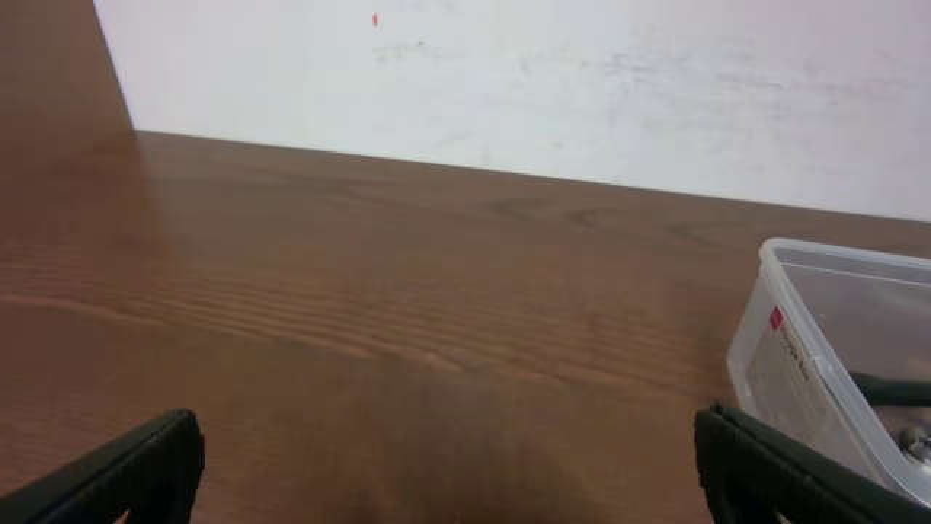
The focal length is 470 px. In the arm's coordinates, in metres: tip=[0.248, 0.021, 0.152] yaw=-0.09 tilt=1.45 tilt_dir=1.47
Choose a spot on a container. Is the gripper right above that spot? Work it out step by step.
Container: pixel (835, 320)
Where the gripper would land: below the picture
Error right in the picture ~ 0.265 m
Error up in the picture ~ 0.188 m
Picture right, in the arm's axes = (cos(yaw), sin(yaw)) = (cos(-0.09), sin(-0.09)) = (0.996, -0.090)
Picture up, in the arm's axes = (-sin(yaw), cos(yaw)) = (0.090, 0.996)
Move = error right * picture right + error up * picture up = 0.265 * (0.996, -0.090) + 0.188 * (0.090, 0.996) = (0.281, 0.163) m
New position = tip + move = (0.248, 0.021) + (0.281, 0.163) = (0.529, 0.184) m
Length of the move = sqrt(0.281**2 + 0.163**2) = 0.325 m
Lined up (within 0.02 m)? 0.325 >= 0.02, so no
